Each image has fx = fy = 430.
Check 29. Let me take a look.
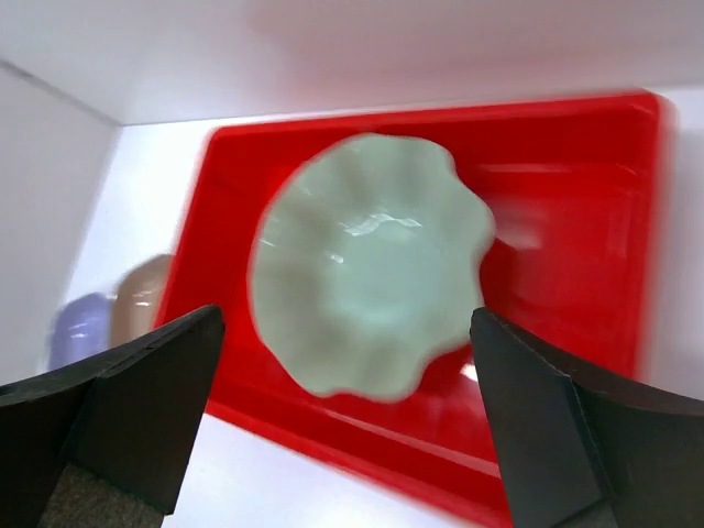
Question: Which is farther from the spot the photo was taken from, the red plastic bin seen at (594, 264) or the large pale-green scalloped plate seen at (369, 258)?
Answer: Between the red plastic bin seen at (594, 264) and the large pale-green scalloped plate seen at (369, 258), the object deeper in the scene is the large pale-green scalloped plate.

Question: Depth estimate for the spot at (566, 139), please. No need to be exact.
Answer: The spot at (566, 139) sits 0.32 m from the camera.

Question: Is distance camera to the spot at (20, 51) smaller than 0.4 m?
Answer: No

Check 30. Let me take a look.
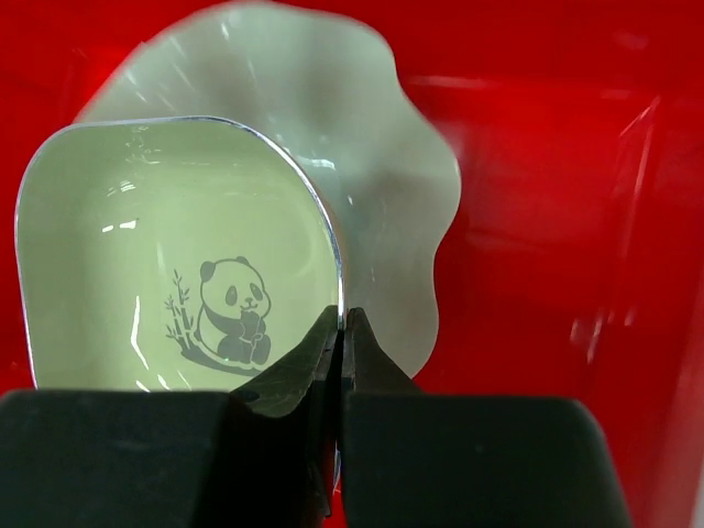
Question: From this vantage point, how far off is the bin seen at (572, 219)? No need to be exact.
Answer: The depth of the bin seen at (572, 219) is 0.23 m.

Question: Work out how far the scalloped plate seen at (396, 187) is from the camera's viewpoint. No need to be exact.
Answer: In this image, the depth of the scalloped plate seen at (396, 187) is roughly 0.20 m.

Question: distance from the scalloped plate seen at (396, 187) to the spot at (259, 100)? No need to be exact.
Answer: The Euclidean distance from the scalloped plate seen at (396, 187) to the spot at (259, 100) measures 0.09 m.

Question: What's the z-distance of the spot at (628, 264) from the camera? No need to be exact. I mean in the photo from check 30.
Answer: The camera is separated from the spot at (628, 264) by 0.21 m.

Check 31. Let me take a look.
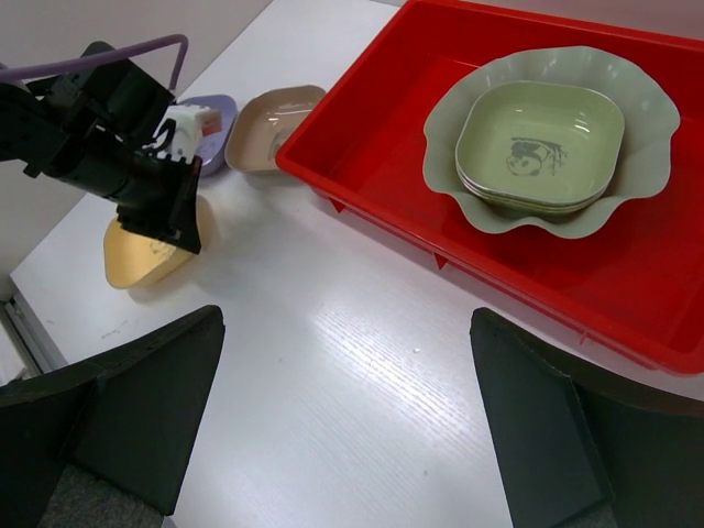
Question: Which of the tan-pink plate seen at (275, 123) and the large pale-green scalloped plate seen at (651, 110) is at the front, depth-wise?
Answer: Of the tan-pink plate seen at (275, 123) and the large pale-green scalloped plate seen at (651, 110), the shallower in depth is the large pale-green scalloped plate.

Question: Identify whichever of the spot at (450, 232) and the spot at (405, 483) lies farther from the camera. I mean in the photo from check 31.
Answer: Between the spot at (450, 232) and the spot at (405, 483), the object deeper in the scene is the spot at (450, 232).

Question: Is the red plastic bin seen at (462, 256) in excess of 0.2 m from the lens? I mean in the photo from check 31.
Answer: Yes

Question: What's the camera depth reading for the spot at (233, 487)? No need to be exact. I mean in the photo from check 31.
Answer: The spot at (233, 487) lies at roughly 0.41 m from the camera.

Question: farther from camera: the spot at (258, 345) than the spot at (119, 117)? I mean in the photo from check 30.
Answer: No

